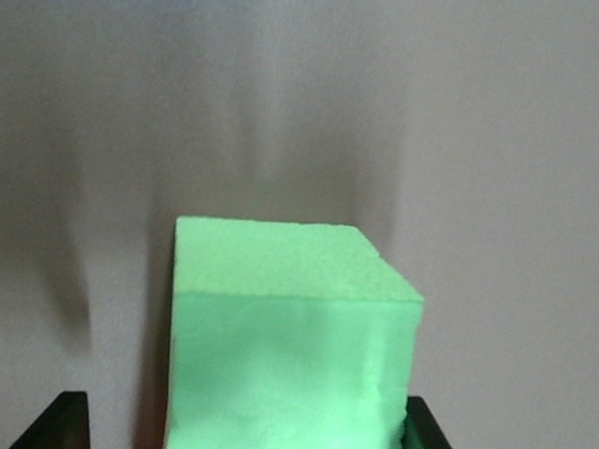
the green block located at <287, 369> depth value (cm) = 12
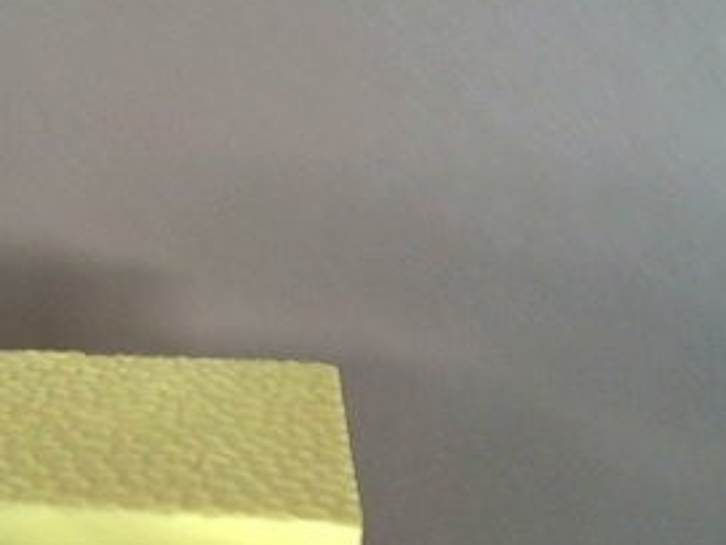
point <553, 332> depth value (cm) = 25
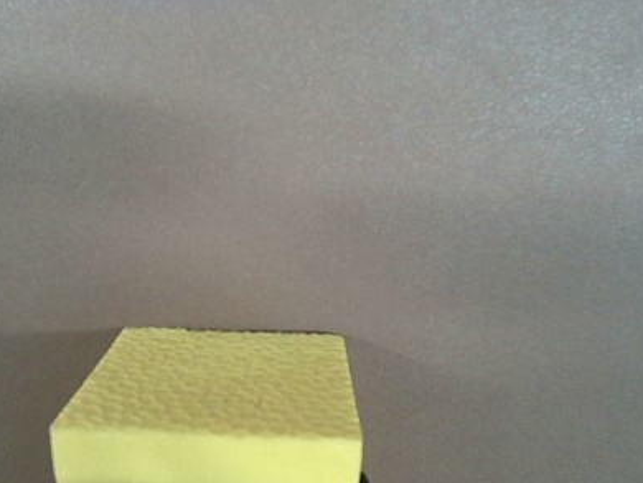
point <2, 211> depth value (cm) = 16
